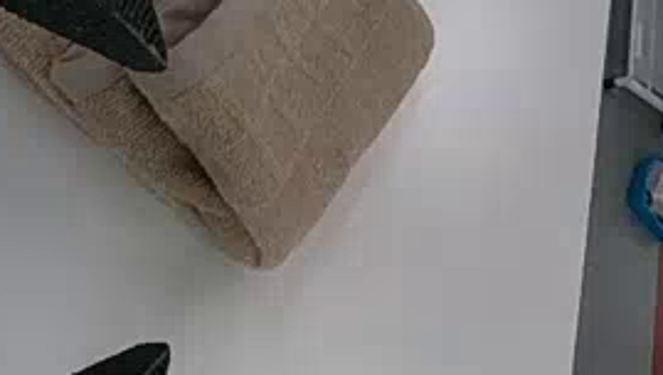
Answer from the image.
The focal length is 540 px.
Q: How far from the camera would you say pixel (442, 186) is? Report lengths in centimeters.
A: 35.3 centimeters
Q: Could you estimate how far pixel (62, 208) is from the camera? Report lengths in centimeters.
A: 24.6 centimeters
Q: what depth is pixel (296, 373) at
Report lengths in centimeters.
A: 28.7 centimeters
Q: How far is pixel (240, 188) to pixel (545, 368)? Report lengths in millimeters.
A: 276 millimeters
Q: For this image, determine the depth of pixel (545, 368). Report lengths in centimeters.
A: 37.7 centimeters
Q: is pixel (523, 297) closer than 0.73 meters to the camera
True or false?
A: true
